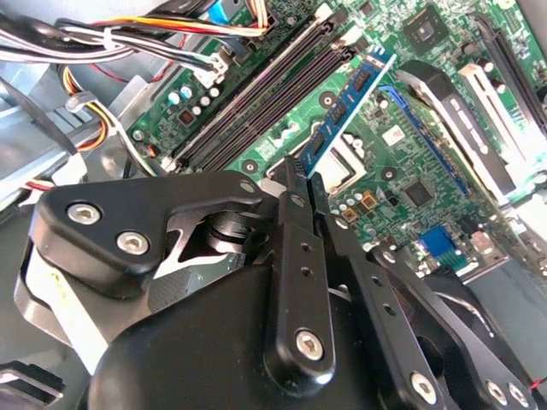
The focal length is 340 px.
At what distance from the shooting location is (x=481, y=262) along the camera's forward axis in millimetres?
259

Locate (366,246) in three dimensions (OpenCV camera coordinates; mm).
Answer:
(81, 38, 294)

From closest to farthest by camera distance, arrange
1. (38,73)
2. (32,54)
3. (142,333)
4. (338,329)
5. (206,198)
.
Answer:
(142,333) → (338,329) → (206,198) → (32,54) → (38,73)

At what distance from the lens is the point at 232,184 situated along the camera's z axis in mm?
116

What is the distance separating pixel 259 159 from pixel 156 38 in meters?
0.111

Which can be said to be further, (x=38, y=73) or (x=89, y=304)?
(x=38, y=73)

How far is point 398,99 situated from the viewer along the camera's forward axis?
0.217m

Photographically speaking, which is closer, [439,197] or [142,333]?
[142,333]

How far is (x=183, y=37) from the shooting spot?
8.21 inches

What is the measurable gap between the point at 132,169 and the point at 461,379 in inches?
10.26

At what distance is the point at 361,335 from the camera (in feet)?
0.272

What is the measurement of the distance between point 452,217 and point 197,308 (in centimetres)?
26.4

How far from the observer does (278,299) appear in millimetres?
76

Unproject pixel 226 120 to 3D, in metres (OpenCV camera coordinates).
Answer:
(-0.032, -0.058, 0.237)

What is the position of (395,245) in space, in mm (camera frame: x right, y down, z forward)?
(106, 37, 292)

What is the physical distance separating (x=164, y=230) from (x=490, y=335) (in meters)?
0.202

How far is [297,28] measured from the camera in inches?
8.11

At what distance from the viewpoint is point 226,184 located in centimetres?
11.4

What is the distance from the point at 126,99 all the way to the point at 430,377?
248 mm

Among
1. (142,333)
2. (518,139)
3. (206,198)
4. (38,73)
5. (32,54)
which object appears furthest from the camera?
(518,139)

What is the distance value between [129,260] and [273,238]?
0.043m

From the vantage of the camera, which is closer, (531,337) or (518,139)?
(531,337)

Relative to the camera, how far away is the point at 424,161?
10.01 inches
